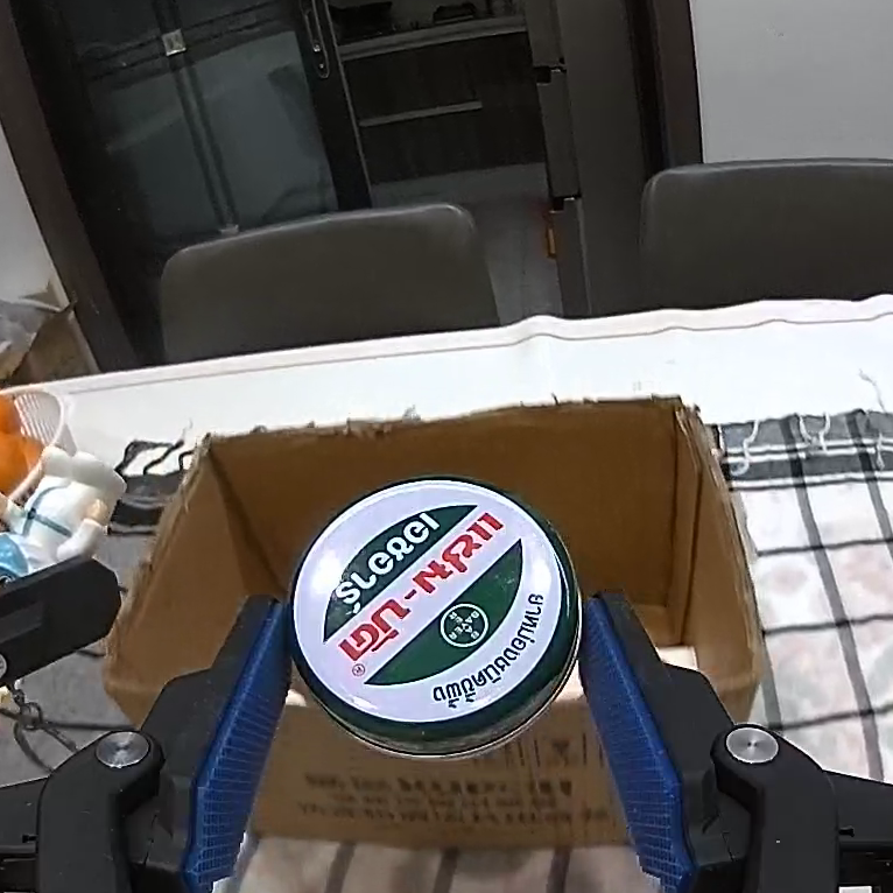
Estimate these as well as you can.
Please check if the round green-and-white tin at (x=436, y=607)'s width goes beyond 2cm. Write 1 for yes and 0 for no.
1
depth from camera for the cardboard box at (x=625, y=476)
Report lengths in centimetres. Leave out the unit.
32.9
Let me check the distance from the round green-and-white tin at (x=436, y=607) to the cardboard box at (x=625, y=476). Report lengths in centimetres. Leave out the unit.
23.8
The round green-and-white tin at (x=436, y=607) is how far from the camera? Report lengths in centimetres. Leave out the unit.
10.9
